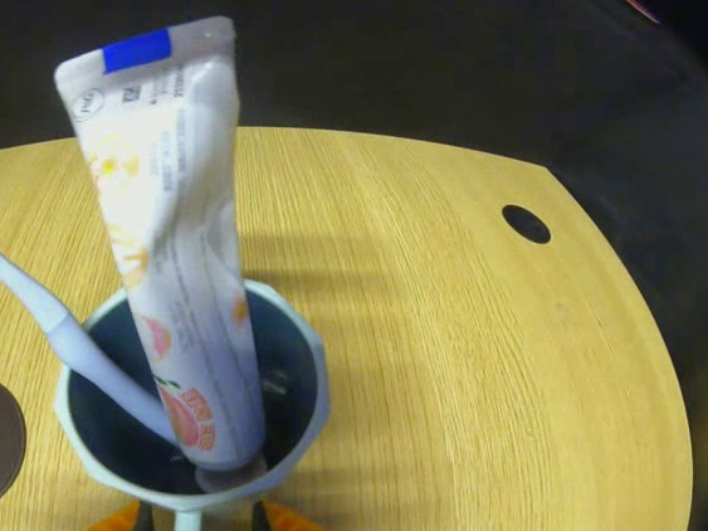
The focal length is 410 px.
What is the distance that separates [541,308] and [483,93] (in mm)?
221

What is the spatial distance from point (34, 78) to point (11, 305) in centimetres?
23.0

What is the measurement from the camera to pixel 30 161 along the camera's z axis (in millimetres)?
269

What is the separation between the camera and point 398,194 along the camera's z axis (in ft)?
1.066

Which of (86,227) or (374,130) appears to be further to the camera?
(374,130)

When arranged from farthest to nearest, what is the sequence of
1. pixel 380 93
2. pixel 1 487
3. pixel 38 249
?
pixel 380 93
pixel 38 249
pixel 1 487

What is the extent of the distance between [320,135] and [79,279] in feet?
0.846

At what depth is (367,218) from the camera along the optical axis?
29.4cm

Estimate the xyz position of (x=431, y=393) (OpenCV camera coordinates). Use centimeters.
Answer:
(4.7, 7.5, 21.0)

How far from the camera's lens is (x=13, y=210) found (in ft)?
0.735

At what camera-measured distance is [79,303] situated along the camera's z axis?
19.0 centimetres

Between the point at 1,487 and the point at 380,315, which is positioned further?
the point at 380,315

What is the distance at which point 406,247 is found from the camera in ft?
0.927

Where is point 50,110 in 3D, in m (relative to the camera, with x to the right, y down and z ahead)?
(-0.246, -0.178, 0.265)

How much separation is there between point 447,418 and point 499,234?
186 millimetres

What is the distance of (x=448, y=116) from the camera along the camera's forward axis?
369 millimetres

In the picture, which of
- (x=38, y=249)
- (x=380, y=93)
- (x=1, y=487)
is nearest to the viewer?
(x=1, y=487)

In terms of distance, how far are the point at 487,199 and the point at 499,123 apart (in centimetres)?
10.4

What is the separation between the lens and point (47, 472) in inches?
4.76

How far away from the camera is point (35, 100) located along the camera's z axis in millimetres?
247

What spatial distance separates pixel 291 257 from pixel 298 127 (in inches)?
7.05

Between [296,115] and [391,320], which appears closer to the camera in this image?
[391,320]

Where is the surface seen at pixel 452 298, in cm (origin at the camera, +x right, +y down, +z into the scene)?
(6.6, 2.2, 26.1)
